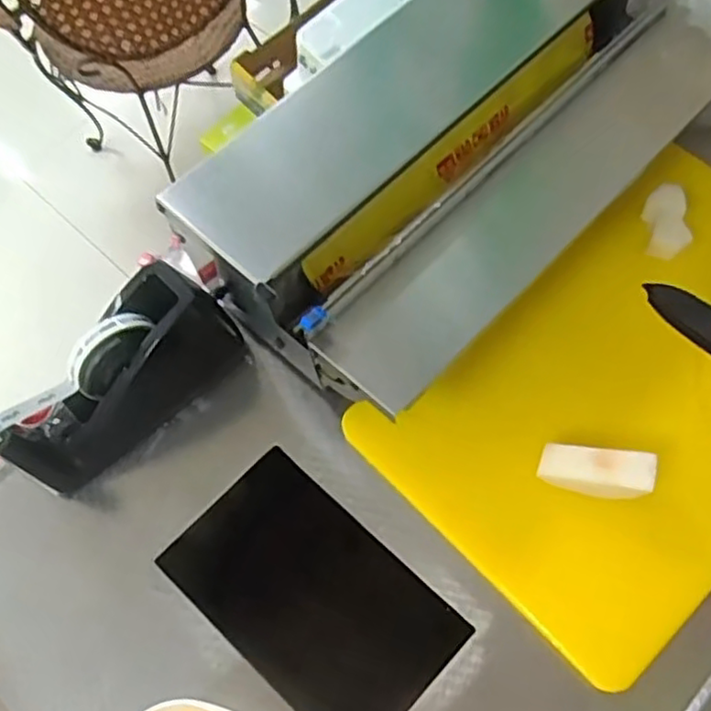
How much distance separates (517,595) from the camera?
0.52m

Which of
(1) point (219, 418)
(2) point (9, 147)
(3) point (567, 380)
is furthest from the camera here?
(2) point (9, 147)

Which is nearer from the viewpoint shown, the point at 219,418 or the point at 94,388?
the point at 94,388

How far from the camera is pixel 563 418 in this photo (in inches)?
22.64

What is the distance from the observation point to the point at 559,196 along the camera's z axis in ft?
1.99

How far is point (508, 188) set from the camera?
595mm

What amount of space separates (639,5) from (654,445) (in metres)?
0.44

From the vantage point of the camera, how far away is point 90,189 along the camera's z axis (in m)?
1.66

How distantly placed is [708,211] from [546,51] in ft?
0.72

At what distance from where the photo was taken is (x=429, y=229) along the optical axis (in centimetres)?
55.9

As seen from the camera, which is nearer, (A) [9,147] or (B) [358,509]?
(B) [358,509]

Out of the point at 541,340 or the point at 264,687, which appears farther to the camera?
the point at 541,340

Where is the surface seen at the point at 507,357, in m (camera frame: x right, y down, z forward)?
(0.135, 0.003, 0.586)

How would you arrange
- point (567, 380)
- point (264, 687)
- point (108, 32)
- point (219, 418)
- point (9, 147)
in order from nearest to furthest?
point (264, 687) → point (567, 380) → point (219, 418) → point (108, 32) → point (9, 147)

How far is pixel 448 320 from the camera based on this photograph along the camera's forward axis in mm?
579

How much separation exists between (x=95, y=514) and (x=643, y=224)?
57.9 centimetres

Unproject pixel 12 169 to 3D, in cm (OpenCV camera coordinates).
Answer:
(-78.4, -41.9, 166.9)

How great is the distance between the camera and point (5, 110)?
1.70 m

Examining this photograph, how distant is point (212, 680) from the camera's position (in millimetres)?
525

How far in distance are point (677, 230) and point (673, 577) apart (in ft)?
1.06

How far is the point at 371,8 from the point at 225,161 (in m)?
0.42

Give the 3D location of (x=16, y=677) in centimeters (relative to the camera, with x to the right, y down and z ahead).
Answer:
(-27.1, 26.0, 54.2)
